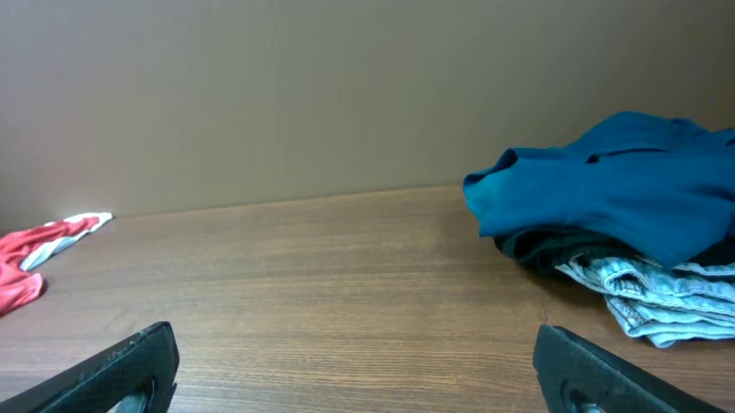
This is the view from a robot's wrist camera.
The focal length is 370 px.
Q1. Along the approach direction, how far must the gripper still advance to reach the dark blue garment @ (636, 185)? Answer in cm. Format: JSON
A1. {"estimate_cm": 21.9}

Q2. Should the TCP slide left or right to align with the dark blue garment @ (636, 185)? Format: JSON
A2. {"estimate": "right"}

